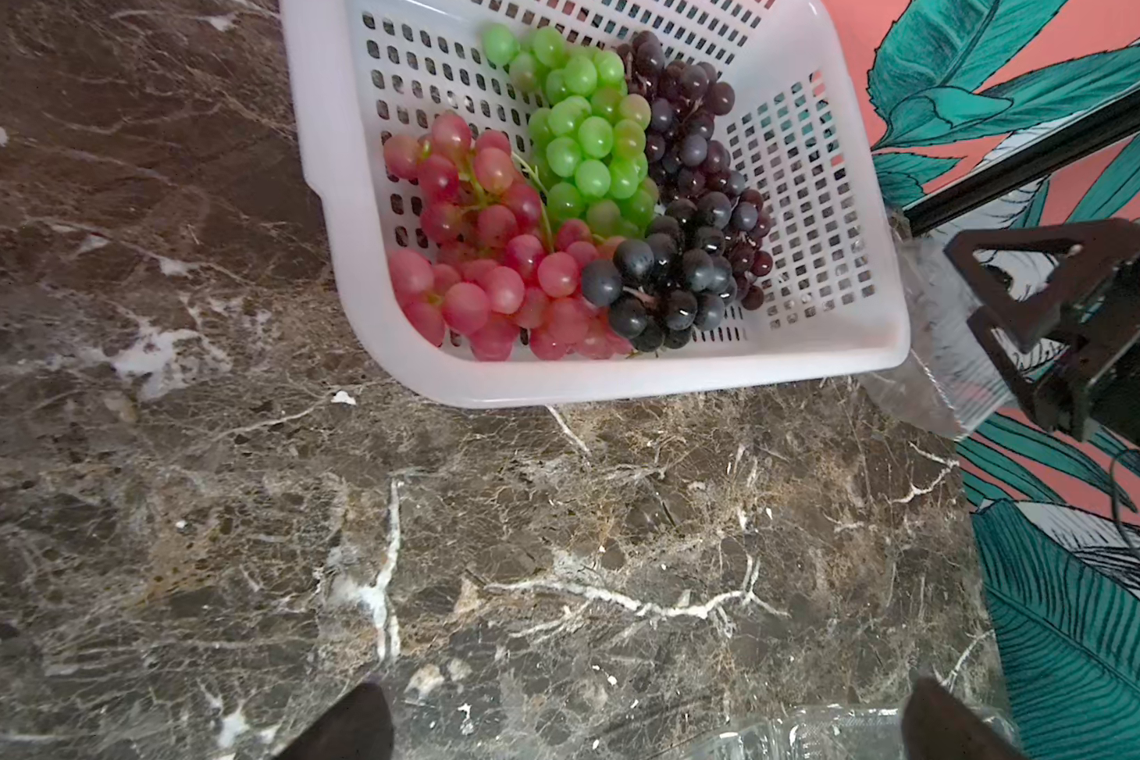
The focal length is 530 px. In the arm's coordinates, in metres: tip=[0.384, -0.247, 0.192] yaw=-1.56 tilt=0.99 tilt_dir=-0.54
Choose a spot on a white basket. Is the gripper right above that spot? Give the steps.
White basket: at (386, 19)
Spot straight below the gripper: (386, 648)
Error right in the picture ≈ -0.046 m
Error up in the picture ≈ 0.286 m
Picture right, in the arm's axes = (cos(yaw), sin(yaw)) = (cos(-1.56), sin(-1.56)) = (0.011, -1.000)
Picture up, in the arm's axes = (-sin(yaw), cos(yaw)) = (1.000, 0.011)
Move = error right × picture right + error up × picture up = -0.046 × (0.011, -1.000) + 0.286 × (1.000, 0.011) = (0.285, 0.049) m
Target = tip + move = (0.384, -0.247) + (0.285, 0.049) = (0.669, -0.198) m
Distance to move = √(0.285² + 0.049²) = 0.289 m
Lined up (within 0.02 m)? 0.289 ≥ 0.02, so no
